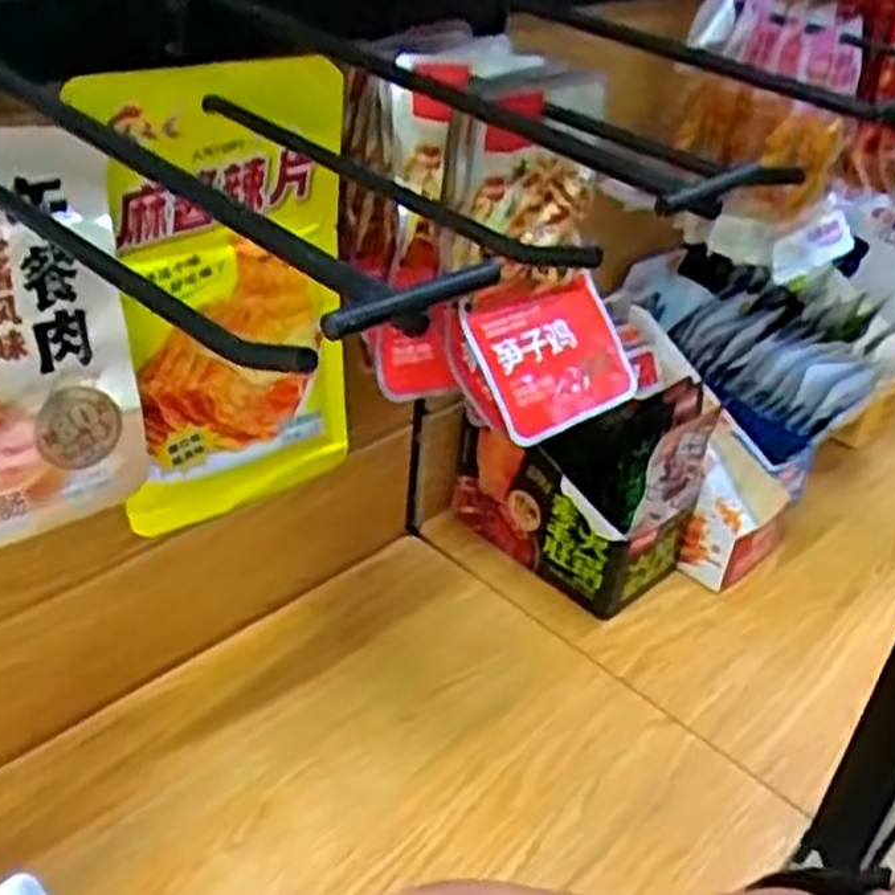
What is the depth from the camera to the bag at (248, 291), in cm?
41.6
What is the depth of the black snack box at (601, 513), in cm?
66.2
